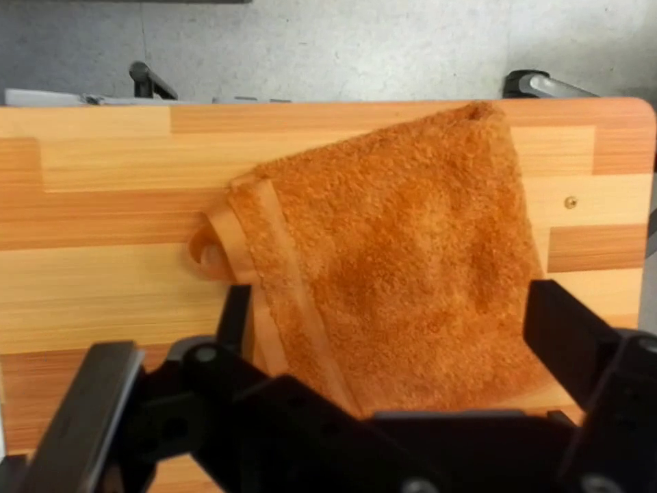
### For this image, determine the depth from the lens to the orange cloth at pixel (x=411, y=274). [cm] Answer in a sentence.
Relative to the camera, the orange cloth at pixel (x=411, y=274) sits at a depth of 29.0 cm.

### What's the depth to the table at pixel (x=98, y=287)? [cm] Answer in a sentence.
Relative to the camera, the table at pixel (x=98, y=287) sits at a depth of 27.9 cm.

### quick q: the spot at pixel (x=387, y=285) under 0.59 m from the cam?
yes

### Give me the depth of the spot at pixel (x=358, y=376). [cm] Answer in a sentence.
The spot at pixel (x=358, y=376) has a depth from the camera of 28.9 cm.

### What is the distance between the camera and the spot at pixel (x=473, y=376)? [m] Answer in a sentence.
The distance between the lens and the spot at pixel (x=473, y=376) is 0.307 m.

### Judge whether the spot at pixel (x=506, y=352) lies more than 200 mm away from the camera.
yes

